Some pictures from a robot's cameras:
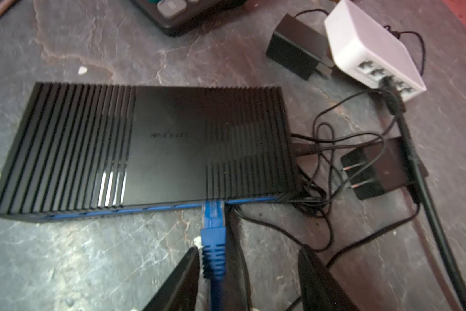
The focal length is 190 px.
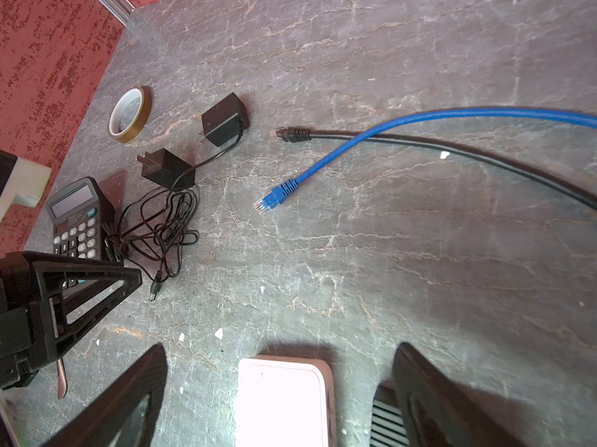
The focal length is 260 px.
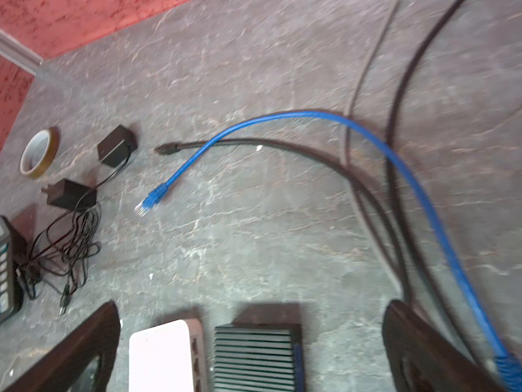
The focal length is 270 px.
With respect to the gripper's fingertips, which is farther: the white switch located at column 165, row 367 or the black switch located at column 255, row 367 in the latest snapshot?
The white switch.

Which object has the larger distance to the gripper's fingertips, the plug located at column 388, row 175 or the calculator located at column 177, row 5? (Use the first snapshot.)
The calculator.

